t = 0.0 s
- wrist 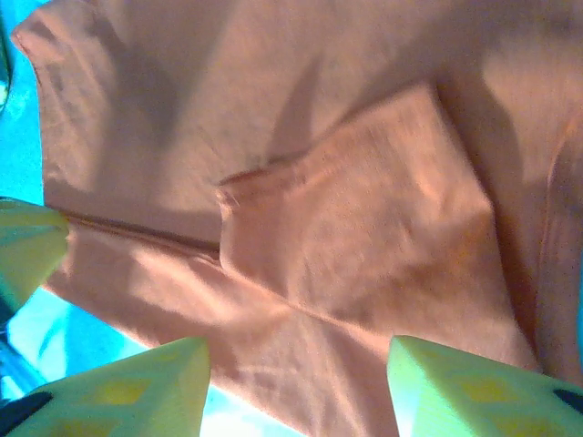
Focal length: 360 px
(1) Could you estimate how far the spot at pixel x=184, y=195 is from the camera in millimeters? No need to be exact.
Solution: 280
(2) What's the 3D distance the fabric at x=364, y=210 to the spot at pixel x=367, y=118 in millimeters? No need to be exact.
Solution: 47
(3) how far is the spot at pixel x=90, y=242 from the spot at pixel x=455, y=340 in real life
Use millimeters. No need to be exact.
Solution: 378
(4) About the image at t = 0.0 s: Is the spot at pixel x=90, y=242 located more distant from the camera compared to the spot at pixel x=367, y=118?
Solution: Yes
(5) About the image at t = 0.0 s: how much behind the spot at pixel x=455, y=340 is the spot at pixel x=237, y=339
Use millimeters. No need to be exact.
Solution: 94
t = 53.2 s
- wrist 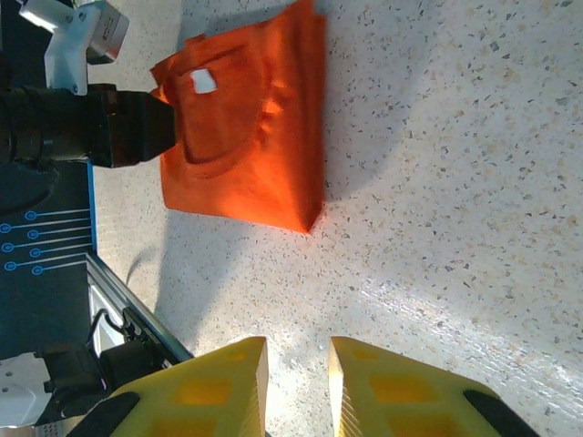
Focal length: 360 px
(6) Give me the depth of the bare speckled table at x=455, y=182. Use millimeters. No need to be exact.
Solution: 188
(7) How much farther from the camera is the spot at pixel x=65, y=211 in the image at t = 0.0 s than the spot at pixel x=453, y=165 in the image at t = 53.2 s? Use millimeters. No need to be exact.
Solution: 247
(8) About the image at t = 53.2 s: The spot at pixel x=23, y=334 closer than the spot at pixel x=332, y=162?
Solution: No
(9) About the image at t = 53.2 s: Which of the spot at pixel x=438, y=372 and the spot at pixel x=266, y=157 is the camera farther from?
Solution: spot at pixel x=266, y=157
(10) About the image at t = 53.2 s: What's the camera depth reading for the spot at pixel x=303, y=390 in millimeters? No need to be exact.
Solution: 299
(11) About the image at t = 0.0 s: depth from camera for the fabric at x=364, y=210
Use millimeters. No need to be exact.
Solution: 186
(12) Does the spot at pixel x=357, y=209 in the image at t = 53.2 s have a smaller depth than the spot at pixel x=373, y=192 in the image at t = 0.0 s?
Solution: No
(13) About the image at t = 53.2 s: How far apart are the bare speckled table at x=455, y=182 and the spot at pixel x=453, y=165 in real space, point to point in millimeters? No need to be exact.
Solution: 9
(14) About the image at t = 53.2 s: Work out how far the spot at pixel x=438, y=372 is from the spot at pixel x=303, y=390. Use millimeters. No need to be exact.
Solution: 255
